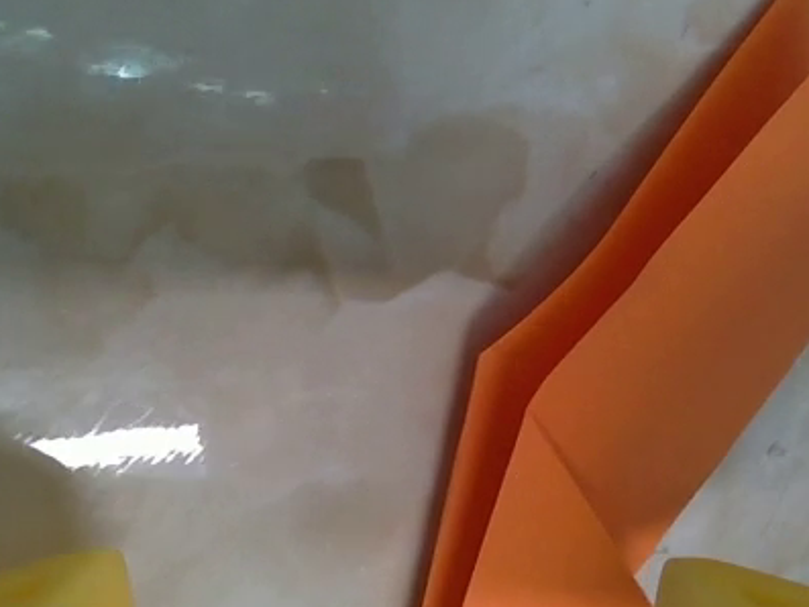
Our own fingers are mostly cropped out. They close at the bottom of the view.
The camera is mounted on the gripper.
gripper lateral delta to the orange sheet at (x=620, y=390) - 0.04 meters right
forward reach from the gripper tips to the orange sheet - 0.06 meters
